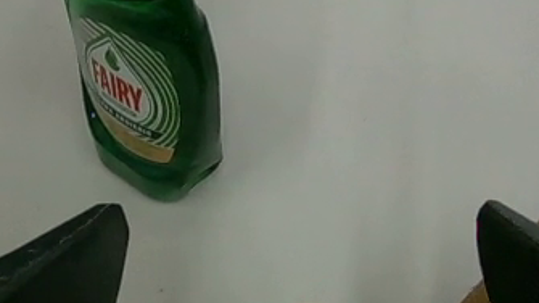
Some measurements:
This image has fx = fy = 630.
Give the pixel coordinates of a dark green bottle. (137,57)
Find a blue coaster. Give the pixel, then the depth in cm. No blue coaster in view, so I can't say.
